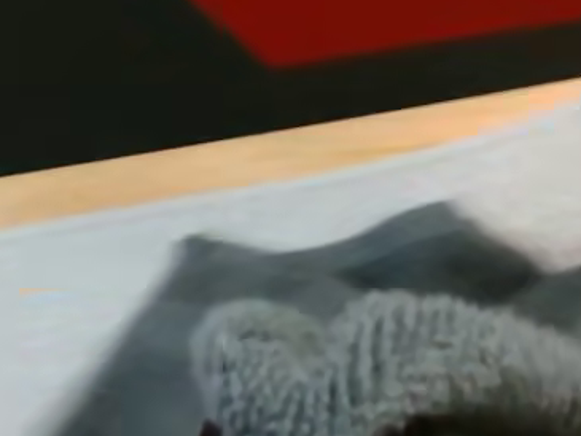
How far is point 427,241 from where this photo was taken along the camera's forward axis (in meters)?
0.42

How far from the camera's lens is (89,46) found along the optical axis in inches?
23.19

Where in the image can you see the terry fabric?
(478, 406)

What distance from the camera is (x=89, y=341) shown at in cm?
44.2

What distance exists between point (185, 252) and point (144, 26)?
19.7 centimetres

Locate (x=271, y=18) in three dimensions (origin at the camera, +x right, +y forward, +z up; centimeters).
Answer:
(-1.2, 58.3, 11.8)

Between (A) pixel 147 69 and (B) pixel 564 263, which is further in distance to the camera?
(A) pixel 147 69

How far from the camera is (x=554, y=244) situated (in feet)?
1.39

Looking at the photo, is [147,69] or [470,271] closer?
[470,271]

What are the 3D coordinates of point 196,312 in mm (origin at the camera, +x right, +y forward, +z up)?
(-42, 432, -43)

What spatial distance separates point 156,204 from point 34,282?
2.77 inches

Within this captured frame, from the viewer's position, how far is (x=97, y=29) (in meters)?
0.59

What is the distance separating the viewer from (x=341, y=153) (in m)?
0.47

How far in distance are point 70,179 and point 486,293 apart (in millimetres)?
216

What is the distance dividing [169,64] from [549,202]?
0.25 metres

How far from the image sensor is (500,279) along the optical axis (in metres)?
0.41

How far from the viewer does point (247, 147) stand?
0.48 meters
